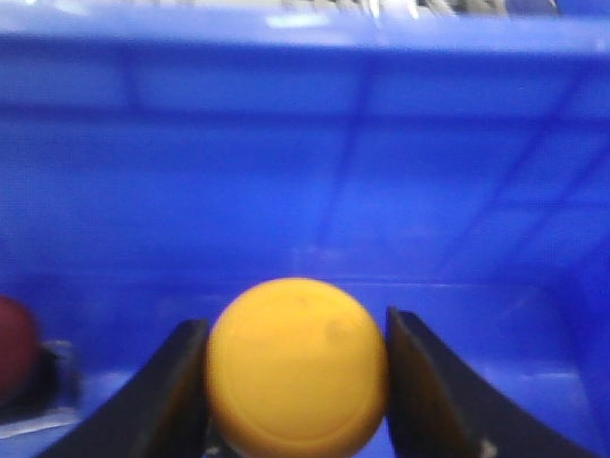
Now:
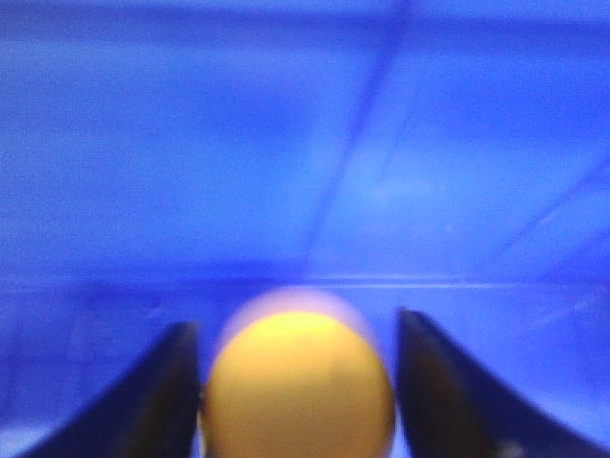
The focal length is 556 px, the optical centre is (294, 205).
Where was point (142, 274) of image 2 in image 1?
[205, 269]
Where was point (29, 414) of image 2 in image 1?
[129, 361]
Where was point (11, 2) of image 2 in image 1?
[164, 112]
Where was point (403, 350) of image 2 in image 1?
on the gripper
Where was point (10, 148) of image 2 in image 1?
[144, 182]
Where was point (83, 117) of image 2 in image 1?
[187, 165]
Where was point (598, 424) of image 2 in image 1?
[528, 384]
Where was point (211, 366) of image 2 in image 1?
hidden
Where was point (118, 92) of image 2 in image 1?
[208, 152]
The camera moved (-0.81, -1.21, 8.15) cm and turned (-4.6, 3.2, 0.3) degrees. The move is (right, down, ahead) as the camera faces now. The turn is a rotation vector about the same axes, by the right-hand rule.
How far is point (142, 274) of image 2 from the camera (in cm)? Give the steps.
In image 1: (205, 269)
Lens distortion: small
Corrected for the turn = (205, 269) rotated by (4.6, -3.2, -0.3) degrees = (174, 225)
Disparity in y = 225 - 274 = -49 px
Pixels from centre = 225 - 205 = 20 px
Depth = (focal length · move down - pixels from centre · move ahead) / disparity = (556 · (-1.21) - 20 · 8.15) / (-49) = (-672.76 - 163) / (-49) = -835.76 / (-49) = 17.1 cm
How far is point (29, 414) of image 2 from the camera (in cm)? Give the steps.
In image 1: (129, 361)
Lens distortion: small
Corrected for the turn = (129, 361) rotated by (4.6, -3.2, -0.3) degrees = (99, 317)
Disparity in y = 317 - 414 = -97 px
Pixels from centre = 317 - 205 = 112 px
Depth = (focal length · move down - pixels from centre · move ahead) / disparity = (556 · (-1.21) - 112 · 8.15) / (-97) = (-672.76 - 912.8) / (-97) = -1585.56 / (-97) = 16.3 cm
